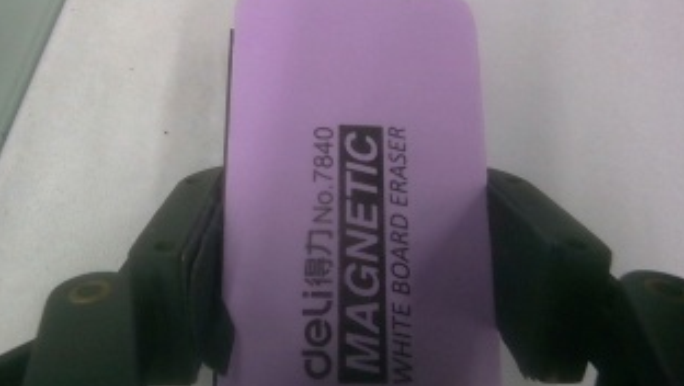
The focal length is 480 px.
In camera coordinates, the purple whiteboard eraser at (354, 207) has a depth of 7.7 centimeters.
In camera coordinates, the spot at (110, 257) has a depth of 10.6 centimeters.
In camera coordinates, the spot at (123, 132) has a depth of 11.1 centimeters.
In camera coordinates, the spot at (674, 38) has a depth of 14.4 centimeters.
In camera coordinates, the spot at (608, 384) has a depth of 6.9 centimeters.
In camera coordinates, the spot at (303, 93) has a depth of 7.9 centimeters.
